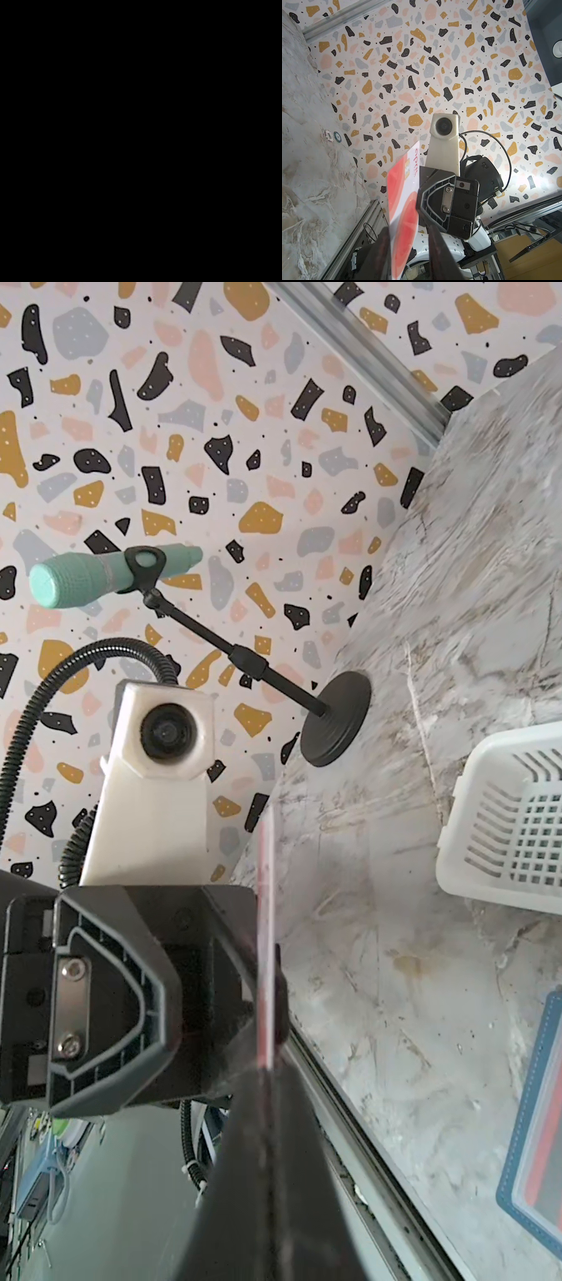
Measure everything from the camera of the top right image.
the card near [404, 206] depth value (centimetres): 10
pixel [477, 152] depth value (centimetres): 74
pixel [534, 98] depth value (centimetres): 77
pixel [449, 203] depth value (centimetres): 19
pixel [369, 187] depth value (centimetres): 69
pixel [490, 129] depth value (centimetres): 75
